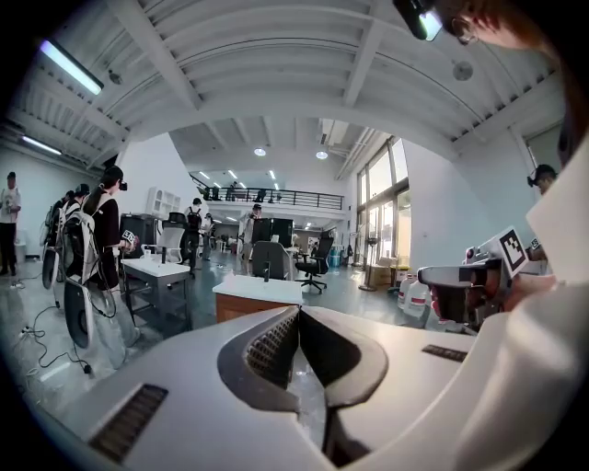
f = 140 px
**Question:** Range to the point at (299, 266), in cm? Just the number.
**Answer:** 256.4

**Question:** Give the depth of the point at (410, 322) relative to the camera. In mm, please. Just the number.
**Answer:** 1269

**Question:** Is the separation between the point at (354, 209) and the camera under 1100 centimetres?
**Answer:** yes

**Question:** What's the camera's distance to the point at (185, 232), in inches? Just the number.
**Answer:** 77.7

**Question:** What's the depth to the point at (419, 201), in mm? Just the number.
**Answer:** 2273

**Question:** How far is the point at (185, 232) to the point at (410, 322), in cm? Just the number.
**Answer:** 354.2

